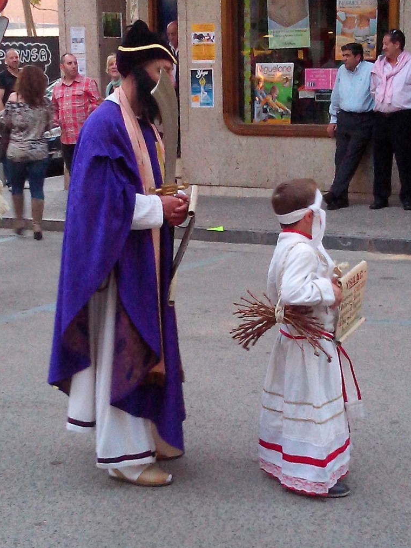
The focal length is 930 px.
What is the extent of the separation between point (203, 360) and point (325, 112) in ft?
22.6

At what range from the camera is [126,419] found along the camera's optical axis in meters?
3.85

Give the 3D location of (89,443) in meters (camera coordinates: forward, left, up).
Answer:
(4.60, 0.57, -0.83)

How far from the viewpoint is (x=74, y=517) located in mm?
3785

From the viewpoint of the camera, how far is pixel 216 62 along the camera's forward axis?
41.4ft

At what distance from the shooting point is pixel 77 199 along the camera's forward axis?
12.0 ft

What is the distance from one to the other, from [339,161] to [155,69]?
775 cm

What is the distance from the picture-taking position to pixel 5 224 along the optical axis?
38.4 ft

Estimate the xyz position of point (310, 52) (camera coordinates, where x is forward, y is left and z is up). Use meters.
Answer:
(12.17, -1.37, 2.89)

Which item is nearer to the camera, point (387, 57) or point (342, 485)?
point (342, 485)

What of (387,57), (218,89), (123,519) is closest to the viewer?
(123,519)

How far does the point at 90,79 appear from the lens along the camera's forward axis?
11.5 metres

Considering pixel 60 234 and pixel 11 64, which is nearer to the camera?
pixel 60 234

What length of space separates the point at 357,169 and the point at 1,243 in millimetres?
4439

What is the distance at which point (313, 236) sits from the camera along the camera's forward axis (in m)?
3.76

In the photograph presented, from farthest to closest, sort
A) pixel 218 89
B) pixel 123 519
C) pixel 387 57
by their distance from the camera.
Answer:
1. pixel 218 89
2. pixel 387 57
3. pixel 123 519

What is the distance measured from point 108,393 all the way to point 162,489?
1.68ft

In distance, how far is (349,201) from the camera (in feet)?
38.4

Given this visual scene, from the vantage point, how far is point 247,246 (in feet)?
32.9

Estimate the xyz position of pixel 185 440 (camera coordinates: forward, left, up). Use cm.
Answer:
(459, 10, -82)

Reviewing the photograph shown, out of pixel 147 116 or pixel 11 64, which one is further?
pixel 11 64

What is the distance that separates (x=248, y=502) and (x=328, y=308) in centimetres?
87

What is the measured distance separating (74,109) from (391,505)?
8.41m
